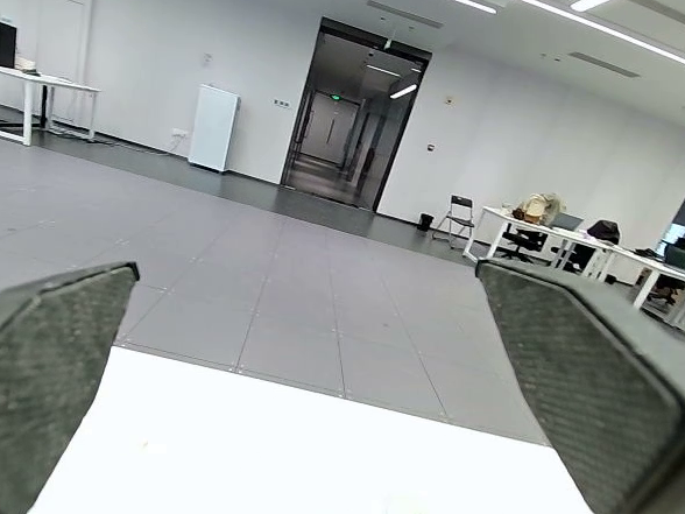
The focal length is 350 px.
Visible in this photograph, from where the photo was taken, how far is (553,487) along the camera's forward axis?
39.8 centimetres

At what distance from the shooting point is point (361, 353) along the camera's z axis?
1.644 m

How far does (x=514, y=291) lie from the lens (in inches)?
3.23

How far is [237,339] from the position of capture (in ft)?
4.828

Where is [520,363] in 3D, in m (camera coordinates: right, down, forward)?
(0.040, 0.024, 0.082)

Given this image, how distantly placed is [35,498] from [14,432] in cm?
1.8

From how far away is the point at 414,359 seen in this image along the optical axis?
173.6 centimetres

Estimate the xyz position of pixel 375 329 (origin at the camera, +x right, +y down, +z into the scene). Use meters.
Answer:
(0.177, 0.391, 1.916)

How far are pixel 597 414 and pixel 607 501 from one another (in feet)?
0.045

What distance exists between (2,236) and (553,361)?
2374 millimetres

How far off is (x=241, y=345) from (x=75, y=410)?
145.7 centimetres

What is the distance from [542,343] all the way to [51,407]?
9.7 cm

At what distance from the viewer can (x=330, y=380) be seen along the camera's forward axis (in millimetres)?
1399

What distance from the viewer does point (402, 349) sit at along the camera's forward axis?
180.5 cm

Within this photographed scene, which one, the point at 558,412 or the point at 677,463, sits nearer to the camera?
the point at 677,463

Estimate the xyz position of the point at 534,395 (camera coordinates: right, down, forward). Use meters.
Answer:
(0.041, 0.030, 0.078)

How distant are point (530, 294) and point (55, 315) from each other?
96mm

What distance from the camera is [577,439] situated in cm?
6.6

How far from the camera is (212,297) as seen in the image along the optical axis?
172.9 cm
